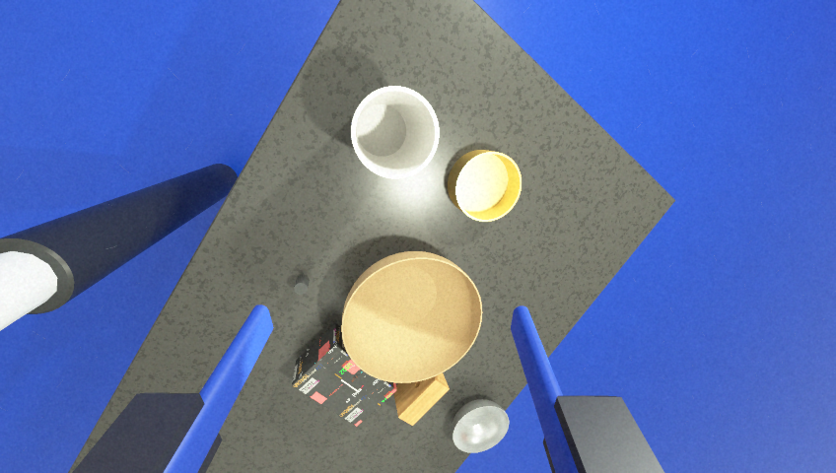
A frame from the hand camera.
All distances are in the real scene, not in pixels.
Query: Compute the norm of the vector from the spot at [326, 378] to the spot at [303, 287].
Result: Around 12.8 centimeters.
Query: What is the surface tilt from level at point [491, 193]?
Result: Around 0°.
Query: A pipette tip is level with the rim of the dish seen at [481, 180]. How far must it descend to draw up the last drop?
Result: Around 3.2 centimeters.
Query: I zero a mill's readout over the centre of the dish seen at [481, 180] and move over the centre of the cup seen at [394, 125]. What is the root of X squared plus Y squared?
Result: Around 14.8 centimeters.
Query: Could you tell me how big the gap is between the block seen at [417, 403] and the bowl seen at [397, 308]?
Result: Around 2.6 centimeters.
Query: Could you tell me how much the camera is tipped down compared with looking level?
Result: Around 68°.
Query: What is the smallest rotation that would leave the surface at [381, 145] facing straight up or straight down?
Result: Around 0°.
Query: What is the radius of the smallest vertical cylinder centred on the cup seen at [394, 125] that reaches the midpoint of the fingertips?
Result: Around 6.4 centimeters.
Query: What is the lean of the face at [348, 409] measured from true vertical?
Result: Around 90°.
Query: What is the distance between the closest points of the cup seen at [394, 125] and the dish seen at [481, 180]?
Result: Around 6.7 centimeters.
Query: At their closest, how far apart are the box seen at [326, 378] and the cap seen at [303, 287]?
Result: Around 7.2 centimeters.
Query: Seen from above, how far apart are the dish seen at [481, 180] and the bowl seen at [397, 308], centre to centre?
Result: Around 19.1 centimeters.
